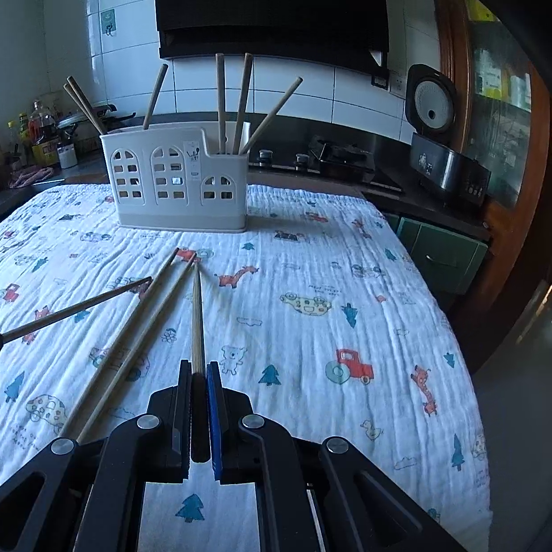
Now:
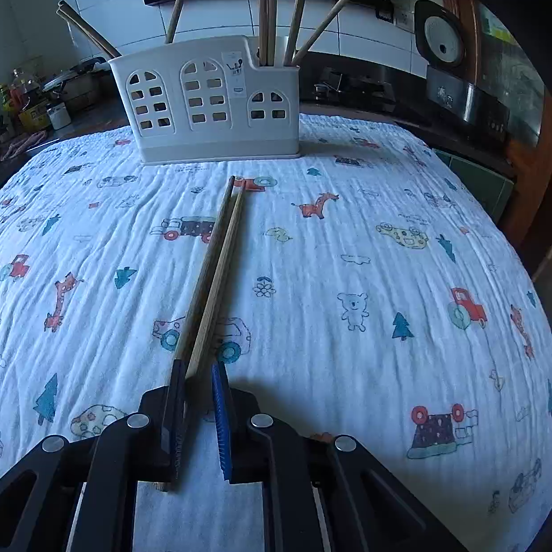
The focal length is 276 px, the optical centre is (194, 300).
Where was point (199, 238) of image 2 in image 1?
[137, 295]
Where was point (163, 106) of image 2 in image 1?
[136, 181]
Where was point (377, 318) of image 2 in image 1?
[249, 366]
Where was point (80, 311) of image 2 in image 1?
[48, 333]
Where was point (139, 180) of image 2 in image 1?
[111, 240]
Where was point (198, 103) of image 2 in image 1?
[163, 182]
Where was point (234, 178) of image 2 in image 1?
[179, 249]
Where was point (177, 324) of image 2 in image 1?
[105, 352]
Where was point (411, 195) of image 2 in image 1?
[336, 267]
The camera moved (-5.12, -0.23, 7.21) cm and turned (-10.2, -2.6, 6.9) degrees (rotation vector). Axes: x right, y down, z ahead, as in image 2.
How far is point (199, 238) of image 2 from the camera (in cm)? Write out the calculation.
Same point in image 1: (137, 295)
Lens distortion: small
With the camera's turn undone = (137, 295) rotated by (10.2, 2.6, -6.9) degrees = (146, 252)
Disparity in x = 146 - 199 = -53 px
Pixels from centre = 146 - 194 = -48 px
Depth = (focal length * move right - pixels from centre * move ahead) / disparity = (276 * (-5.12) - (-48) * 7.21) / (-53) = (-1413.12 - (-346.08)) / (-53) = -1067.04 / (-53) = 20.1 cm
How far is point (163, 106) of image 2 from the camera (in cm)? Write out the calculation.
Same point in image 1: (136, 181)
Lens distortion: too large to triangulate
Depth: about 23.7 cm
